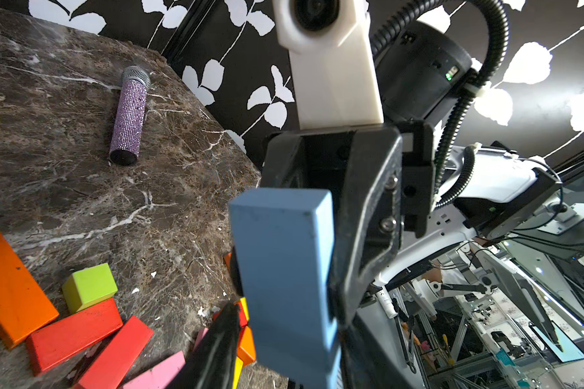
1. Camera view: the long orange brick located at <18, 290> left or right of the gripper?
Left.
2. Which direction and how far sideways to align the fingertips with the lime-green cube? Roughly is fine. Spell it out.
Left by eighteen centimetres.
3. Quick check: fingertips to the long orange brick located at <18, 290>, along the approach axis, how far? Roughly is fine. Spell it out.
Seven centimetres.
